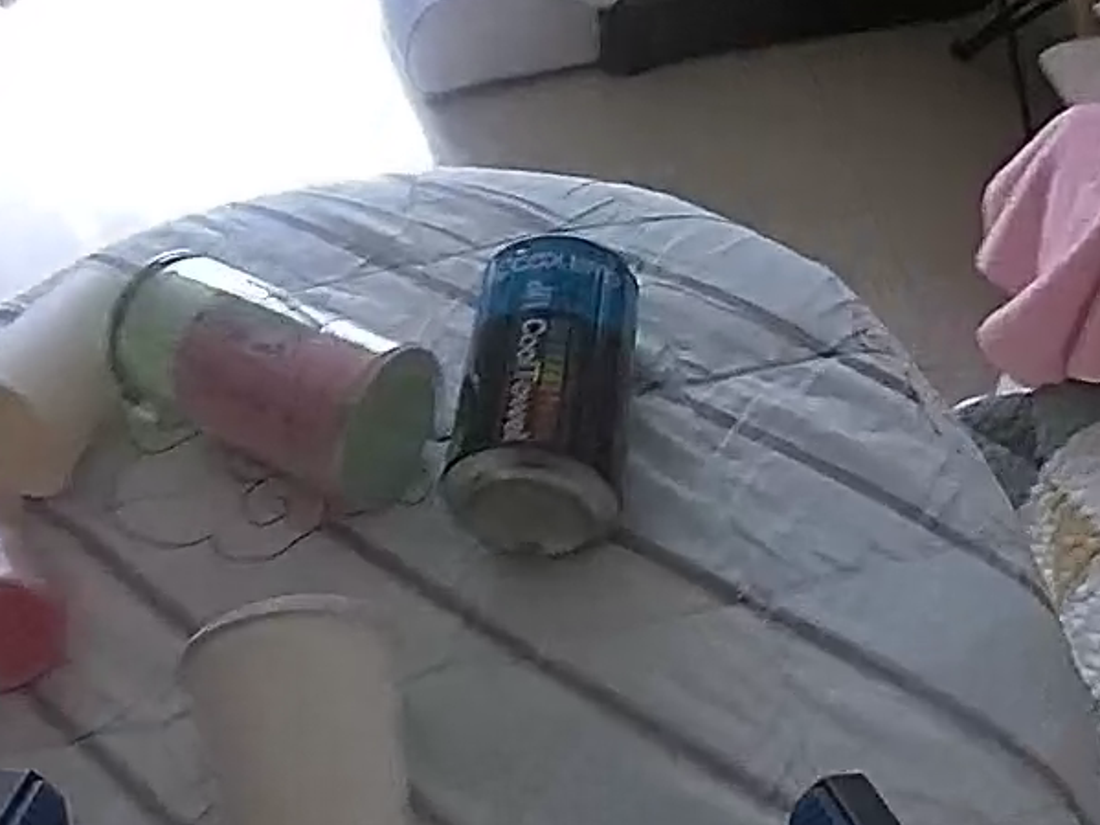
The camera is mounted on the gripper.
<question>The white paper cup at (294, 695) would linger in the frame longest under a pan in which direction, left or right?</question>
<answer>left</answer>
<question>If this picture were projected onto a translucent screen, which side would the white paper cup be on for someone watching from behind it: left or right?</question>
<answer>right</answer>
